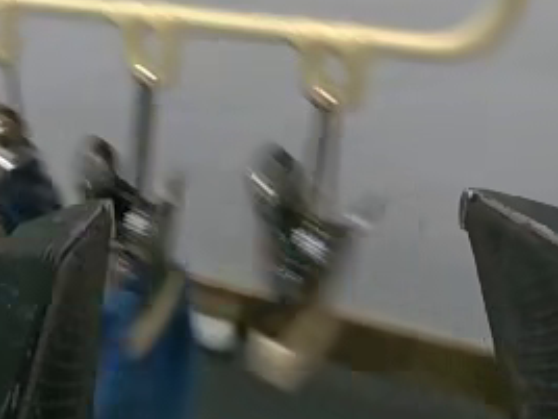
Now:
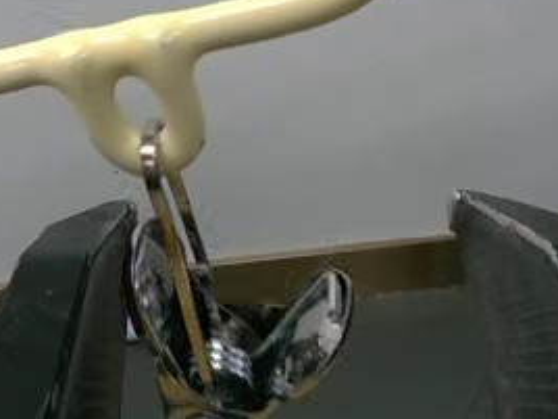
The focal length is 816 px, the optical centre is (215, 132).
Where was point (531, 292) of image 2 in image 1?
on the gripper
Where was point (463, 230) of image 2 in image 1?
on the gripper
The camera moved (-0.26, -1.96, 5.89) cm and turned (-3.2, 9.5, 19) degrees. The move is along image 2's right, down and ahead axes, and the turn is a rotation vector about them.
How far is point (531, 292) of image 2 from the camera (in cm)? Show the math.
Match in image 1: it moves with the camera, so can't triangulate
Depth by eye ≈ 8.3 cm
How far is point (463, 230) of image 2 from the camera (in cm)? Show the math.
Match in image 1: it moves with the camera, so can't triangulate
Depth by eye ≈ 10.6 cm
